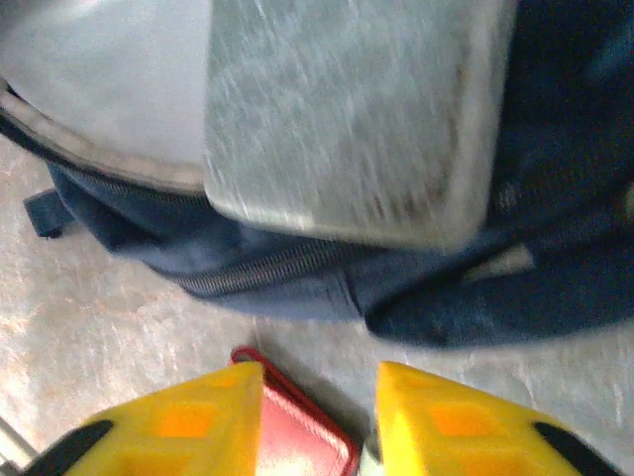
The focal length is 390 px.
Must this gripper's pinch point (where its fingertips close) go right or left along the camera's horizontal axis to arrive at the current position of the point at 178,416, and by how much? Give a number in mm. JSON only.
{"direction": "left", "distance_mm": 27}

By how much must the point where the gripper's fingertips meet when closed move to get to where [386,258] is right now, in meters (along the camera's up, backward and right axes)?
(0.029, -0.015, 0.018)

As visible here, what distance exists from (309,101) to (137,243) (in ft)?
0.317

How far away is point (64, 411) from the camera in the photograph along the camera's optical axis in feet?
1.076

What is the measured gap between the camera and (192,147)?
14.8 centimetres

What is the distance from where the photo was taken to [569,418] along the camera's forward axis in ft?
0.418

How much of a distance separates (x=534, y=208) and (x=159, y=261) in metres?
0.122

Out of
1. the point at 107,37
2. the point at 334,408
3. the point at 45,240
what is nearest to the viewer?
the point at 107,37

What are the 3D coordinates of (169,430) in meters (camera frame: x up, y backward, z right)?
(-0.035, -0.069, -0.027)

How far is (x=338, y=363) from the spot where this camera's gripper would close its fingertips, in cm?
8.3

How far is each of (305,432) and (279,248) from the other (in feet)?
0.336

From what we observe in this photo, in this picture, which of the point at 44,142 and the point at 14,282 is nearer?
the point at 44,142

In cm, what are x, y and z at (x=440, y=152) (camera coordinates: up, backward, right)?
(1.5, -7.0, 2.2)

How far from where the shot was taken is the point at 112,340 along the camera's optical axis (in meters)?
0.272

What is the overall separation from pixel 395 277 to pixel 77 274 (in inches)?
10.57

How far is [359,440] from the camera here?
0.172 meters

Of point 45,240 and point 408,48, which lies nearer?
point 408,48

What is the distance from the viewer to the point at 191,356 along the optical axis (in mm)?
227

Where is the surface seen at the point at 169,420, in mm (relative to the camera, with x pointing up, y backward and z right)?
(-33, -69, -27)

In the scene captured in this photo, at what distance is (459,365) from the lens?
14.4cm

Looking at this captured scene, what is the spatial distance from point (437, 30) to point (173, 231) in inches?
4.33

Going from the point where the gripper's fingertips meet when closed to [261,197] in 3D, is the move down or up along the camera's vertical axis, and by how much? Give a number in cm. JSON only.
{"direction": "up", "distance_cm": 4.3}

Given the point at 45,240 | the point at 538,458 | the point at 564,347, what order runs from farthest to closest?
the point at 45,240 → the point at 564,347 → the point at 538,458

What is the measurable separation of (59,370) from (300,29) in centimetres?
36.1

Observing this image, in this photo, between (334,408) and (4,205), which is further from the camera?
(4,205)

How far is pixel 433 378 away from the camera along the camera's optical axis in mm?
80

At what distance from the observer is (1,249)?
35.4cm
